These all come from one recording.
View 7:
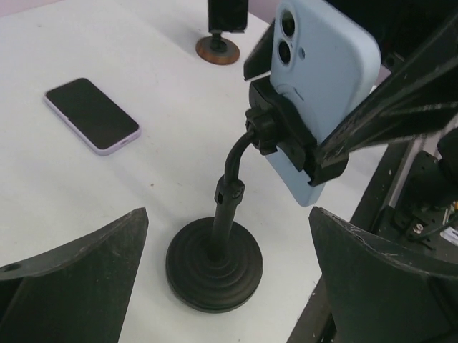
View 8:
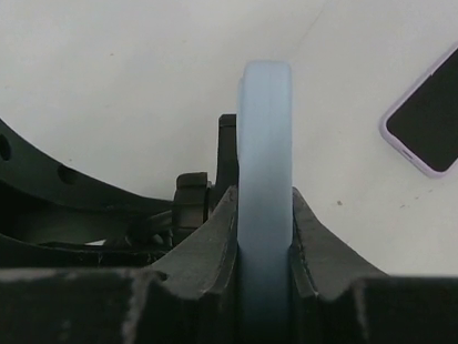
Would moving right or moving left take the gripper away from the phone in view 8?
left

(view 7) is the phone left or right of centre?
left

